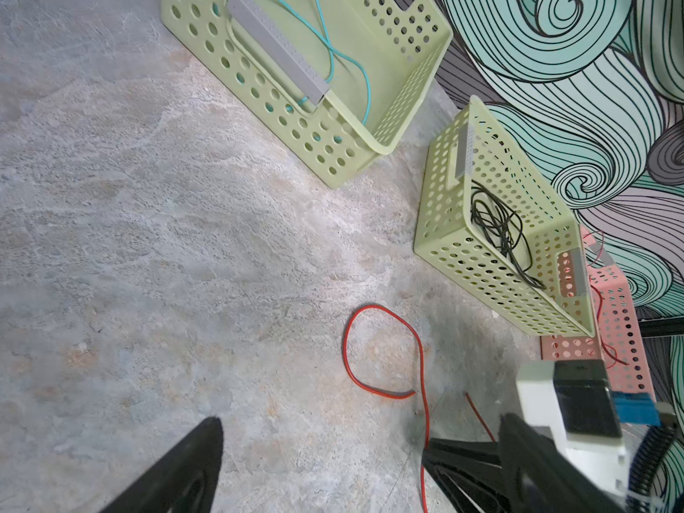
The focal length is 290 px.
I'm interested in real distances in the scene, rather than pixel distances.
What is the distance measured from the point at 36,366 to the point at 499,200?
21.58 inches

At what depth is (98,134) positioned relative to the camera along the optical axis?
0.207m

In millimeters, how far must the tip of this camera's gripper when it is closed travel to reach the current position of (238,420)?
139

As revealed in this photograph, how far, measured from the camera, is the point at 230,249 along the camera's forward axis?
0.230 meters

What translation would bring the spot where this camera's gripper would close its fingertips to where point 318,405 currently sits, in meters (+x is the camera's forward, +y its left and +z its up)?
(0.135, 0.025, -0.060)

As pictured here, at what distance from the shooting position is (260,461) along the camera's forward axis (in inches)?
7.79

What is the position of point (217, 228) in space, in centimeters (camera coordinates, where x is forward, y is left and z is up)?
(23.0, 9.5, 2.0)

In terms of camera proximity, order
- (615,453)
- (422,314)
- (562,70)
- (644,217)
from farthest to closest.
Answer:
(644,217)
(562,70)
(422,314)
(615,453)

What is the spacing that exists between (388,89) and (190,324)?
0.367 m

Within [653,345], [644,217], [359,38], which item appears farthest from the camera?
[653,345]

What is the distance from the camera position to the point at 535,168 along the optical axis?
16.52 inches

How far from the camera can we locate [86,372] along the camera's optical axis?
169 mm

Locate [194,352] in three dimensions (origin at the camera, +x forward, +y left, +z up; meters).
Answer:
(0.197, 0.098, -0.060)

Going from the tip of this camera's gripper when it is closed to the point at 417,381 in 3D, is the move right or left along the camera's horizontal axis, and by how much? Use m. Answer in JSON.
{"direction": "right", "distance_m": 0.071}

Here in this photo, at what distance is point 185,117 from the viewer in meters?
0.241

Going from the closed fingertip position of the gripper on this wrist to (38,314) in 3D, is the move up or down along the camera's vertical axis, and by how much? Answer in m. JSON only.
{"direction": "up", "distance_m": 0.023}

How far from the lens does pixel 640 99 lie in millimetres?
440

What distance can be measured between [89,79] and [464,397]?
0.424m

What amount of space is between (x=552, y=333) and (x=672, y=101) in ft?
1.307

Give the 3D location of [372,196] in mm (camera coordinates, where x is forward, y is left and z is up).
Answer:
(329, -36, 64)

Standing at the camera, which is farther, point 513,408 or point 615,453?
point 513,408

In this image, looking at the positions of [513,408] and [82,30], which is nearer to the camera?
[82,30]

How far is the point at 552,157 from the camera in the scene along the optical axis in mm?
552

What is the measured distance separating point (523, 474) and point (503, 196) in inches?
18.93

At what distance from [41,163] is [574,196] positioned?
791 millimetres

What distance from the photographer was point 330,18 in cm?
37.7

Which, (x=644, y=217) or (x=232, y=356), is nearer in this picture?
(x=232, y=356)
